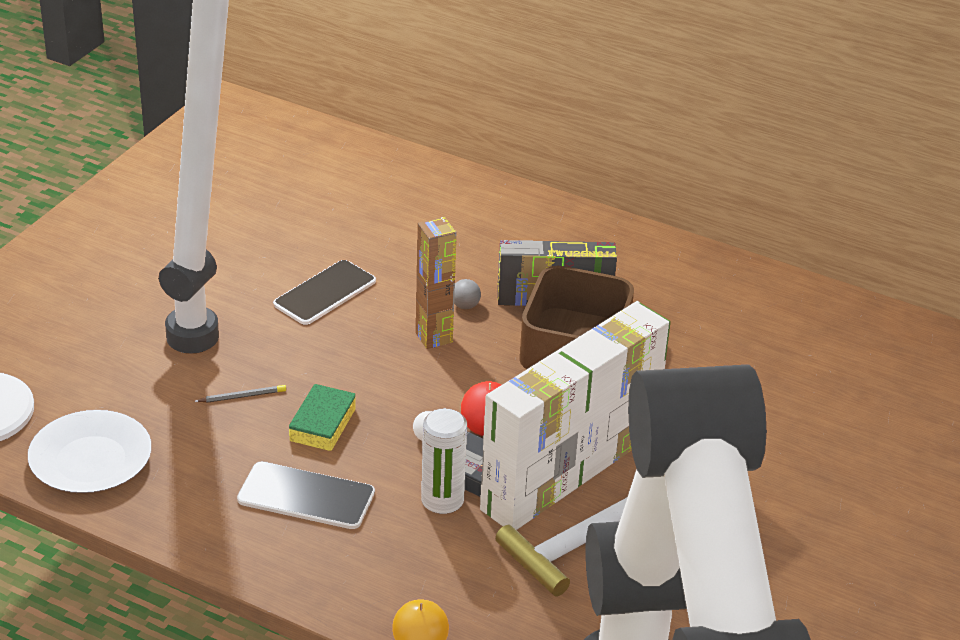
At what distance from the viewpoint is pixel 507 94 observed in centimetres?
282.1

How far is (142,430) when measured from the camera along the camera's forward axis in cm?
237.5

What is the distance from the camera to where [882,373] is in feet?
8.363

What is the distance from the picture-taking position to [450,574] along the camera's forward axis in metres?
2.221

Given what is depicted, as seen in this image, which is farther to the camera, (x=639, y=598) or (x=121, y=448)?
(x=121, y=448)

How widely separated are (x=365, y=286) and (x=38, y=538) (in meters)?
1.013

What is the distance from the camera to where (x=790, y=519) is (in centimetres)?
231.7

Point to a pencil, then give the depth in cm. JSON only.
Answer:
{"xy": [243, 394], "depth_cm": 245.6}

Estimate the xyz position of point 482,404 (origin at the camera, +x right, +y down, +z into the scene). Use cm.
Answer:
(0.3, 10.8, 237.5)

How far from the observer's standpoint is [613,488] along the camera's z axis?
234.9 centimetres

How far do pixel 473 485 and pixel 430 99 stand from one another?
2.628 feet

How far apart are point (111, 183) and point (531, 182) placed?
646 mm

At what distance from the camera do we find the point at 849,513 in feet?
7.641

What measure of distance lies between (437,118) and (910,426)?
2.969 feet

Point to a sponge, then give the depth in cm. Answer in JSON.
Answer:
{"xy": [322, 417], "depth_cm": 239.4}

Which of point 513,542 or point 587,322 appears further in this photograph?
point 587,322

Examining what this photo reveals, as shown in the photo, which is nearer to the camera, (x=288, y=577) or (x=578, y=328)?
(x=288, y=577)

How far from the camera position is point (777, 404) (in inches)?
98.01

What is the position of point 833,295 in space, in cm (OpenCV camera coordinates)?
(51.2, -3.5, 268.5)
